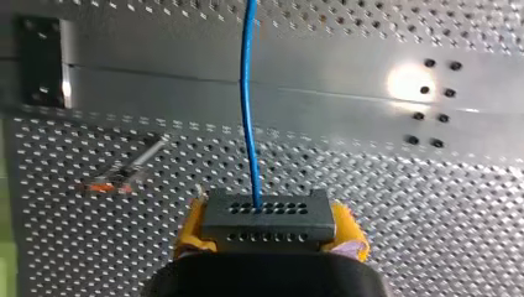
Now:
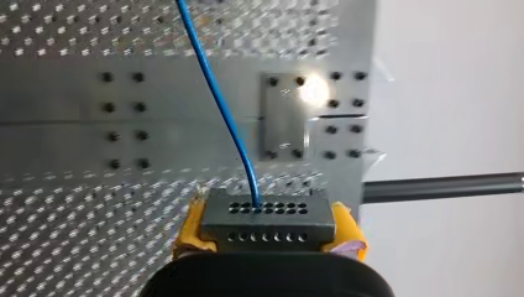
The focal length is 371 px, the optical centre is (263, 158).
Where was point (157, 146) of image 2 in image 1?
[453, 130]
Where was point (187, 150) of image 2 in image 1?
[478, 137]
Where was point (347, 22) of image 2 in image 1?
out of view
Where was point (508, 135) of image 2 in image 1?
out of view
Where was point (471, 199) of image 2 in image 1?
out of view
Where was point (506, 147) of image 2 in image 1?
out of view
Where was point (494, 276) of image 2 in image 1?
out of view
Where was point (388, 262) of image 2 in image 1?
out of view
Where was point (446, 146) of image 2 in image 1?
out of view
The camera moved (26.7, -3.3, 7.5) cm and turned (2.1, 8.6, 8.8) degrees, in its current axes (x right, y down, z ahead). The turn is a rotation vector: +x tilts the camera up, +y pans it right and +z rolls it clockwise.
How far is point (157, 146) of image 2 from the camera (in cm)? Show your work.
Match in image 1: (453, 130)
Lens distortion: small
Without the rotation = (453, 130) rotated by (-2.1, -8.6, -8.8) degrees = (382, 122)
Parallax in x = 382 - 157 = 225 px
Pixels from centre = 382 - 263 = 119 px
Depth = (focal length * move right - pixels from centre * move ahead) / parallax = (371 * 26.7 - 119 * 7.5) / 225 = (9905.7 - 892.5) / 225 = 9013.2 / 225 = 40.1 cm
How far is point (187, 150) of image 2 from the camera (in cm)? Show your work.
Match in image 1: (478, 137)
Lens distortion: small
Without the rotation = (478, 137) rotated by (-2.1, -8.6, -8.8) degrees = (405, 125)
Parallax in x = 405 - 187 = 218 px
Pixels from centre = 405 - 263 = 142 px
Depth = (focal length * move right - pixels from centre * move ahead) / parallax = (371 * 26.7 - 142 * 7.5) / 218 = (9905.7 - 1065) / 218 = 8840.7 / 218 = 40.6 cm
